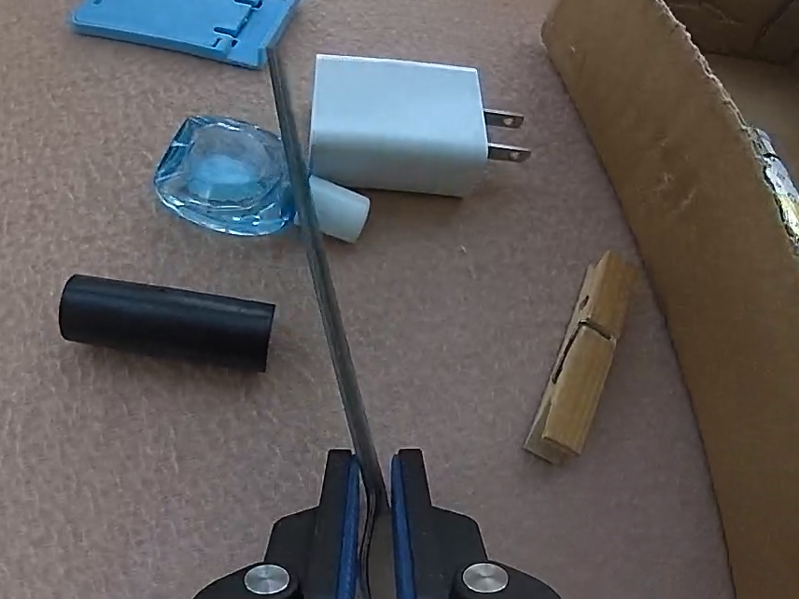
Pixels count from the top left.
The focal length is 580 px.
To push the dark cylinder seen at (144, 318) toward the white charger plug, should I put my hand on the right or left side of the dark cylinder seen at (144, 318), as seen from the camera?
Left
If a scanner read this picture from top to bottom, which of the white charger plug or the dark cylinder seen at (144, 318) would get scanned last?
The dark cylinder
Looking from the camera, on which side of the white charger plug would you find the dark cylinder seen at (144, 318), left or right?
Left
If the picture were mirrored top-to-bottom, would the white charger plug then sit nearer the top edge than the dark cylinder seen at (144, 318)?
No
